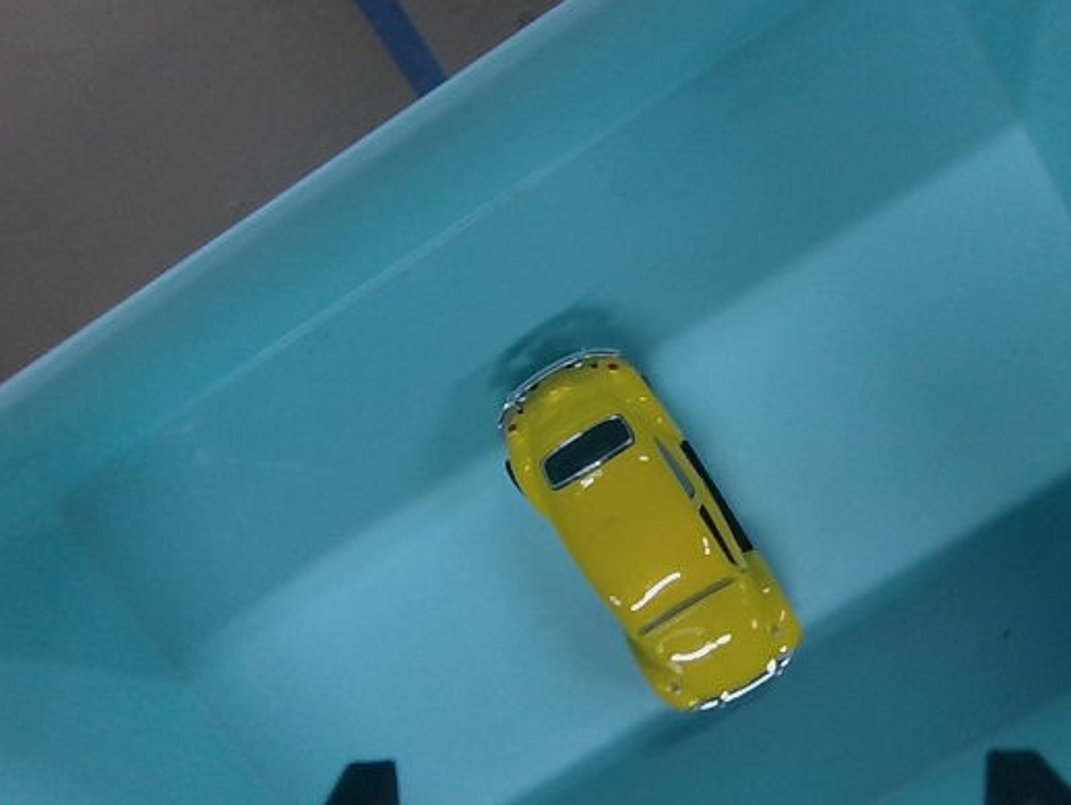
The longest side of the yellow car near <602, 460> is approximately 10.6 cm.
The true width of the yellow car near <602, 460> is 4.2 cm.
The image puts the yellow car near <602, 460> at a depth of 24.8 cm.
